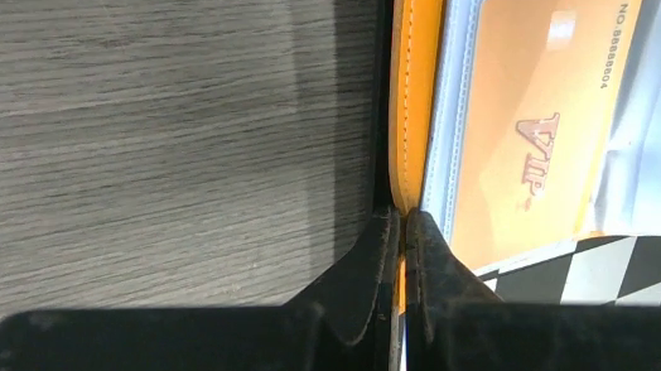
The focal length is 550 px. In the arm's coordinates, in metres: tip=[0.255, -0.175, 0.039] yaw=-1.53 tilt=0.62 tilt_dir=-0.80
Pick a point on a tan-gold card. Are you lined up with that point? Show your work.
Tan-gold card: at (555, 33)
Going straight down, the gripper lands at: (356, 174)
Offset right in the image ~ 0.043 m
Offset up in the image ~ 0.048 m
Image right, in the arm's axes = (cos(yaw), sin(yaw)) = (cos(-1.53), sin(-1.53)) = (0.041, -0.999)
Image up, in the arm's axes = (-sin(yaw), cos(yaw)) = (0.999, 0.041)
Move = offset right * image right + offset up * image up = 0.043 * (0.041, -0.999) + 0.048 * (0.999, 0.041) = (0.050, -0.041) m
New position = tip + move = (0.255, -0.175) + (0.050, -0.041) = (0.305, -0.216) m
Length of the move = sqrt(0.050**2 + (-0.041)**2) = 0.065 m
Lined up (within 0.02 m)? 0.065 >= 0.02, so no
